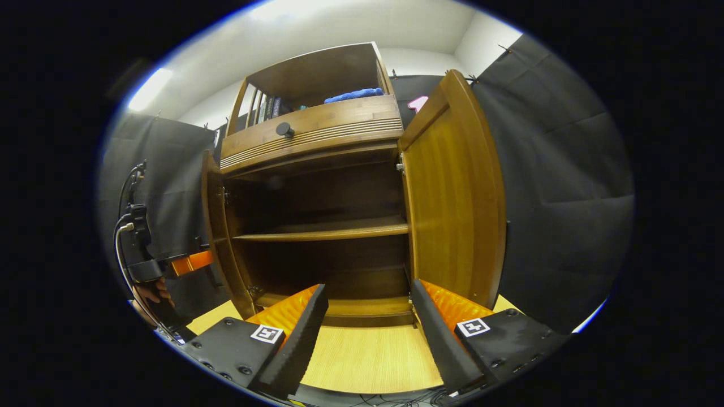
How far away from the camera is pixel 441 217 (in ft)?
0.723

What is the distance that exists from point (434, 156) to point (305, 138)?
329mm

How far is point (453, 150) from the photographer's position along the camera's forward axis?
0.159m

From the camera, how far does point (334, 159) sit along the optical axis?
467mm

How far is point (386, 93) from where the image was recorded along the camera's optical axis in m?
0.437

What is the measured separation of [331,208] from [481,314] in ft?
2.299

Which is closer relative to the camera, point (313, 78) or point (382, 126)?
point (382, 126)

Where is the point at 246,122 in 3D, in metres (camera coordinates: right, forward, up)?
(-0.485, 0.557, 0.402)

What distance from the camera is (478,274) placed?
131mm

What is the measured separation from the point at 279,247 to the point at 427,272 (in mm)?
646

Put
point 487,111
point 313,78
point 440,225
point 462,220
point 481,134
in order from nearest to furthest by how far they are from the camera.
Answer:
1. point 481,134
2. point 462,220
3. point 440,225
4. point 313,78
5. point 487,111

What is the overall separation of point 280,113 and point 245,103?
0.693m

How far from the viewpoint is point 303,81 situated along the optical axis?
0.600 meters

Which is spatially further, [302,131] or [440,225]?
[302,131]

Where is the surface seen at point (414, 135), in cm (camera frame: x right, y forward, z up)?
(8.1, 25.6, 13.0)

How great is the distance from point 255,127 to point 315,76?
438 mm

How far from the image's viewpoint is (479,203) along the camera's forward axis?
13.0 centimetres

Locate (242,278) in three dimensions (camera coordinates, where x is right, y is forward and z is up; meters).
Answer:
(-0.394, 0.448, -0.262)

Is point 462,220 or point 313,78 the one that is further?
point 313,78

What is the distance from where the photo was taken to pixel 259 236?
1.483 ft

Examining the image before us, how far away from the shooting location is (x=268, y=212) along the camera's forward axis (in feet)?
2.200

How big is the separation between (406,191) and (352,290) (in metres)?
0.455

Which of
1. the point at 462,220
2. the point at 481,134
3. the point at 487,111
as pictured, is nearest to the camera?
the point at 481,134
